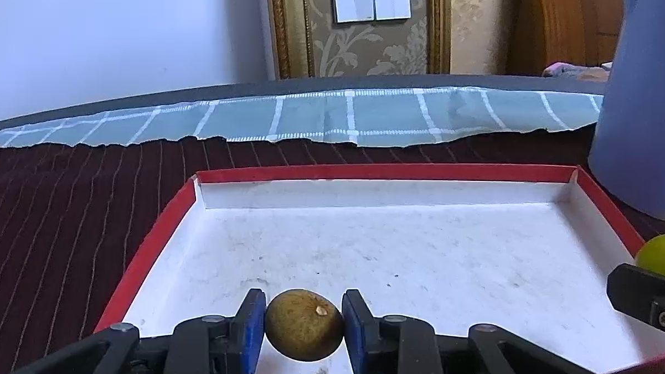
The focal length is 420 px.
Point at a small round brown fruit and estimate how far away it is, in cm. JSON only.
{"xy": [302, 325], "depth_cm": 13.3}
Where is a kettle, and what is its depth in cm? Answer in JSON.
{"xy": [644, 160], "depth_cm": 27.1}
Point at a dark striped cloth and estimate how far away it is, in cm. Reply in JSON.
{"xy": [22, 257], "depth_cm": 29.8}
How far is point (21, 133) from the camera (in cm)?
57.2
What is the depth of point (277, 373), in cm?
20.1
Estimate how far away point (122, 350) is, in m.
0.083
